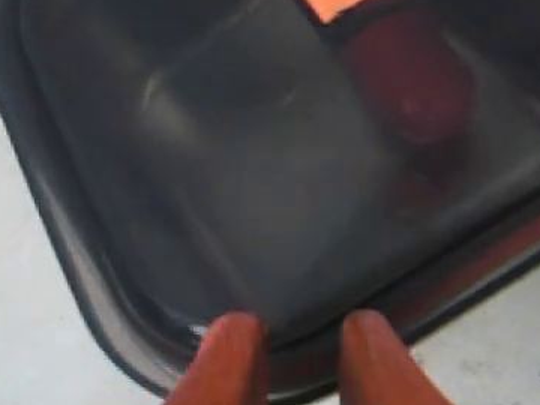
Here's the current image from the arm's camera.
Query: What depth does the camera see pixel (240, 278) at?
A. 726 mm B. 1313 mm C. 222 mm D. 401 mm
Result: C
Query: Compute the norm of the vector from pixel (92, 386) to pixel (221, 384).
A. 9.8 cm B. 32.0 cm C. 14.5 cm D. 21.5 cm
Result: C
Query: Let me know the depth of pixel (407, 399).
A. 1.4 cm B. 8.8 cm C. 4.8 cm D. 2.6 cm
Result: B
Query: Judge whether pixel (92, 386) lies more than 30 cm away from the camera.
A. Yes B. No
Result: B
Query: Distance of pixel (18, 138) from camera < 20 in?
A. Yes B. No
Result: A
